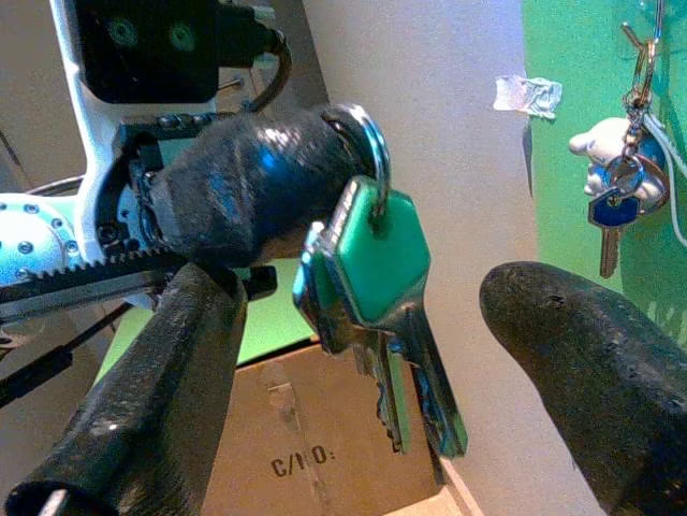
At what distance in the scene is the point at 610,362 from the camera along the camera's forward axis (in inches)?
2.62

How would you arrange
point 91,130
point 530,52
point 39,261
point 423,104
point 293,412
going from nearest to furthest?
point 91,130 < point 39,261 < point 530,52 < point 423,104 < point 293,412

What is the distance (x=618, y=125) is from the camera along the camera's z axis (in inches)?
8.07

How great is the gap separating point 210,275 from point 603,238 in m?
0.204

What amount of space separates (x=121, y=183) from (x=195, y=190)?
69 millimetres

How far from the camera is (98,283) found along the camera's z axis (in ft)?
0.406

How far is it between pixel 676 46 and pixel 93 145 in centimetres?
23.7

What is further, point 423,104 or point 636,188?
point 423,104

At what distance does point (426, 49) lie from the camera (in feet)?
1.405

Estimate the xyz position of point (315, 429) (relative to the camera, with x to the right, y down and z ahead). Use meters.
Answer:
(-0.059, 0.343, 0.851)

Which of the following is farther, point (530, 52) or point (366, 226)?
point (530, 52)

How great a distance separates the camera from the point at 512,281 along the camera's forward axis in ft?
0.304

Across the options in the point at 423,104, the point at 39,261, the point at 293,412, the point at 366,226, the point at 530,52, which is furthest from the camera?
the point at 293,412

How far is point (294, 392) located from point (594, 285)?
79.8 cm

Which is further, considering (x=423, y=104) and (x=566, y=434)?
(x=423, y=104)

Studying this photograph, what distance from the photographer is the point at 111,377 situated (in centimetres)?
6.2

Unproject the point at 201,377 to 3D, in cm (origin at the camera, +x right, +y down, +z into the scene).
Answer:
(-2.4, 2.0, 7.2)

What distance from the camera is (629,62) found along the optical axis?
0.208 metres

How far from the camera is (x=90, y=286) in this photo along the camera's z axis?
4.84 inches

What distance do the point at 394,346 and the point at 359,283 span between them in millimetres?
17

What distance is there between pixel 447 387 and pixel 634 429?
0.032 meters

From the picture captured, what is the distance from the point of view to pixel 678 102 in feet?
0.632

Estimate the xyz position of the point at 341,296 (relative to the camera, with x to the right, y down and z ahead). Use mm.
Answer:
(-1, 7, 77)
